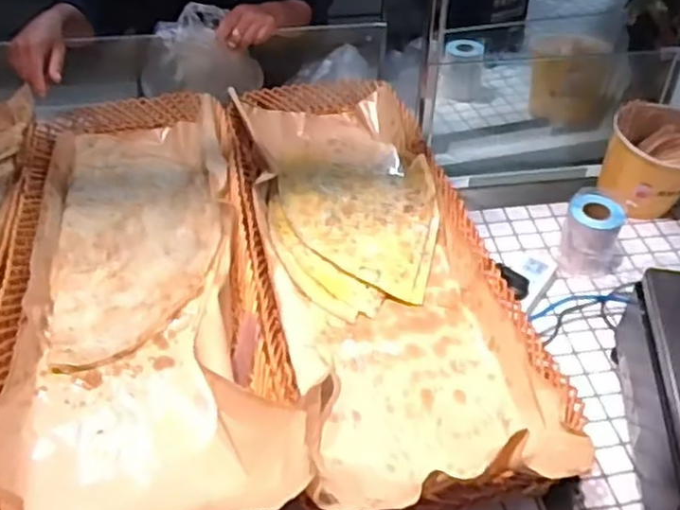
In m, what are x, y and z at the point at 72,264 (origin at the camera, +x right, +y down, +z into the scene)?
(-0.357, 0.012, 0.956)

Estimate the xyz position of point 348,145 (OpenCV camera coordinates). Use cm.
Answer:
(1.4, -18.9, 121.0)

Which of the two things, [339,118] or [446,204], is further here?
[339,118]

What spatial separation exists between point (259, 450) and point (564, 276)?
577mm

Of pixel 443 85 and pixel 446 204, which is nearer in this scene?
pixel 446 204

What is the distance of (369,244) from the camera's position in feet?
3.256

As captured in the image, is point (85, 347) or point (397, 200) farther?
point (397, 200)

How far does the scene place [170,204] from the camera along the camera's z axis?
104.4 centimetres

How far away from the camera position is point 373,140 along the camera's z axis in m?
1.213

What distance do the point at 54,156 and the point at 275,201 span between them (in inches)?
12.99

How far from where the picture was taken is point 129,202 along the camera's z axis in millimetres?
1031

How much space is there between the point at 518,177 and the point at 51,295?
2.562 feet

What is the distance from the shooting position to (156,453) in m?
0.796

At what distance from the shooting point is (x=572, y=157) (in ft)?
4.109

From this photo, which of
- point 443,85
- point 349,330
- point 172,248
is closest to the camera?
point 349,330

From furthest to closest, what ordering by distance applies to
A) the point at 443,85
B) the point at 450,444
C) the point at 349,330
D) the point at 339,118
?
the point at 443,85
the point at 339,118
the point at 349,330
the point at 450,444

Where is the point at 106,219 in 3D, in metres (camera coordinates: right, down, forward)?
(-0.330, -0.052, 1.007)

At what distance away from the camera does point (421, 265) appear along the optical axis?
3.278ft

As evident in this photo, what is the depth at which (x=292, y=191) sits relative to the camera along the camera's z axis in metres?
1.083

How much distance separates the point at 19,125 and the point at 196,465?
597 mm

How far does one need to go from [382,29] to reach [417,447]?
75.2 cm

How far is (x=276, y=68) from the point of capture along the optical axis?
1.245m

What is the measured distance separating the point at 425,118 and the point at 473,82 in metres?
0.292
